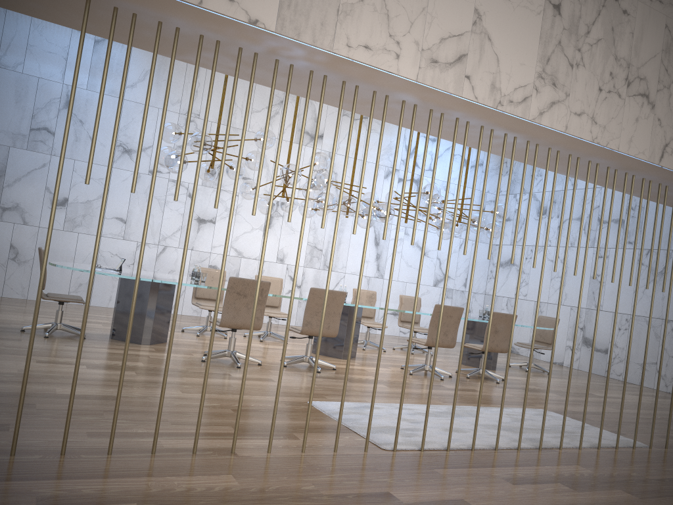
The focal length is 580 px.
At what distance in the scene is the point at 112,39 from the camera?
3190 millimetres

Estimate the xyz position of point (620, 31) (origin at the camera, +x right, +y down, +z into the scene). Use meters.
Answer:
(2.28, -1.77, 4.67)

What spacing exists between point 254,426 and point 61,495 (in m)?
1.72

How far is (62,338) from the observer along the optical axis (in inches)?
262

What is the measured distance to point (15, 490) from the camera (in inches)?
104

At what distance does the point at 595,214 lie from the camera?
1199 cm

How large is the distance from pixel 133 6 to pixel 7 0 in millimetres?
840

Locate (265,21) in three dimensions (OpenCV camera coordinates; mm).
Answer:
(-401, -1312, 3309)

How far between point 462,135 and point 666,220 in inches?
297

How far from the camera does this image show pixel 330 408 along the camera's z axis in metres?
5.13

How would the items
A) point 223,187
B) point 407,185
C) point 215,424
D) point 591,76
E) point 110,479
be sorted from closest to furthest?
point 110,479 → point 215,424 → point 591,76 → point 223,187 → point 407,185

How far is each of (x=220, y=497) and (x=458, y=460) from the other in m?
1.92

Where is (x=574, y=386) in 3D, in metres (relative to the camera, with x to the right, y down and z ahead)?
(3.74, 2.10, 9.15)

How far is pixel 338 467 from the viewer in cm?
362

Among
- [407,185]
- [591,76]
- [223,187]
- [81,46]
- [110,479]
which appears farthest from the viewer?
[407,185]

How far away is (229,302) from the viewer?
21.4ft

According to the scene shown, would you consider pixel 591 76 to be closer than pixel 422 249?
No

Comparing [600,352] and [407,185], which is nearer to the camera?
[600,352]

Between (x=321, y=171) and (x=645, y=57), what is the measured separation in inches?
159

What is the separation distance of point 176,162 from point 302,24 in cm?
407

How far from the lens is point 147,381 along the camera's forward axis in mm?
5163

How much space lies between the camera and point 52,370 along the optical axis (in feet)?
16.6

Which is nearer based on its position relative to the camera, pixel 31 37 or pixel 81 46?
pixel 81 46
